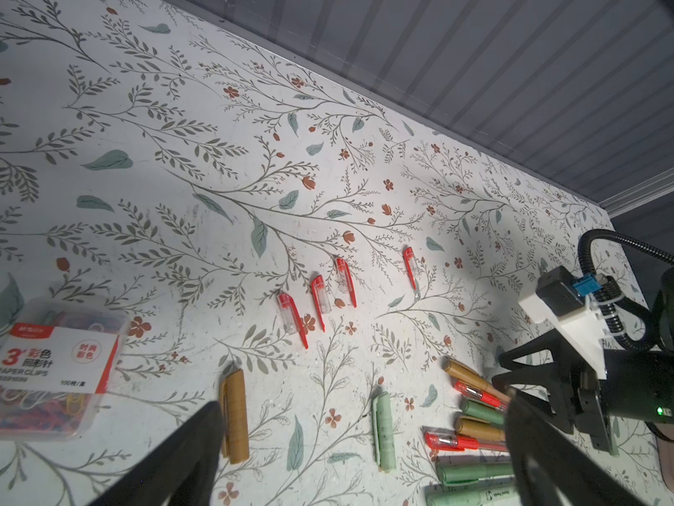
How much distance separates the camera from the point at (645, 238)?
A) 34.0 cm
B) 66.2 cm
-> B) 66.2 cm
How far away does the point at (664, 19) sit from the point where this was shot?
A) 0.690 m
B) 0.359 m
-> B) 0.359 m
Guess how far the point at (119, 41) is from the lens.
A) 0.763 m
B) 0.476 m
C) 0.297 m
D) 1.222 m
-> C) 0.297 m
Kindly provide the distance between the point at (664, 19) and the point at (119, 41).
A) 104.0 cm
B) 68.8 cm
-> B) 68.8 cm
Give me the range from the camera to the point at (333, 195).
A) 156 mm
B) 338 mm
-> B) 338 mm
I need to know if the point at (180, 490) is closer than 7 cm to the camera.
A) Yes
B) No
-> B) No
